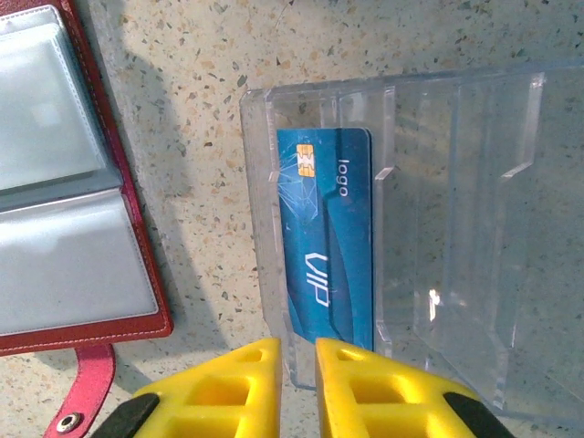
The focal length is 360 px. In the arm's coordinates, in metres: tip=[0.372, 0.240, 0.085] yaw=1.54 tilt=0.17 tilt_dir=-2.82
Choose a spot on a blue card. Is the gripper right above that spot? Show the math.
Blue card: at (328, 229)
Spot straight below the gripper: (304, 283)
Error right in the picture: about 0.008 m
Error up in the picture: about 0.023 m
Picture right, in the arm's axes = (cos(yaw), sin(yaw)) = (cos(1.54), sin(1.54)) = (0.031, 1.000)
Picture up, in the arm's axes = (-sin(yaw), cos(yaw)) = (-1.000, 0.031)
Move = error right * picture right + error up * picture up = 0.008 * (0.031, 1.000) + 0.023 * (-1.000, 0.031) = (-0.023, 0.009) m
New position = tip + move = (0.372, 0.240) + (-0.023, 0.009) = (0.349, 0.249) m
Distance to move = sqrt((-0.023)^2 + 0.009^2) = 0.025 m
Lined up (within 0.02 m)? 0.025 >= 0.02, so no
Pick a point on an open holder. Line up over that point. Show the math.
Open holder: at (55, 182)
Spot straight below the gripper: (304, 283)
Error right in the picture: about -0.107 m
Error up in the picture: about 0.034 m
Picture right, in the arm's axes = (cos(yaw), sin(yaw)) = (cos(1.54), sin(1.54)) = (0.031, 1.000)
Picture up, in the arm's axes = (-sin(yaw), cos(yaw)) = (-1.000, 0.031)
Move = error right * picture right + error up * picture up = -0.107 * (0.031, 1.000) + 0.034 * (-1.000, 0.031) = (-0.037, -0.106) m
New position = tip + move = (0.372, 0.240) + (-0.037, -0.106) = (0.335, 0.134) m
Distance to move = sqrt((-0.037)^2 + (-0.106)^2) = 0.112 m
Lined up to begin with (within 0.02 m)? 0.112 >= 0.02, so no
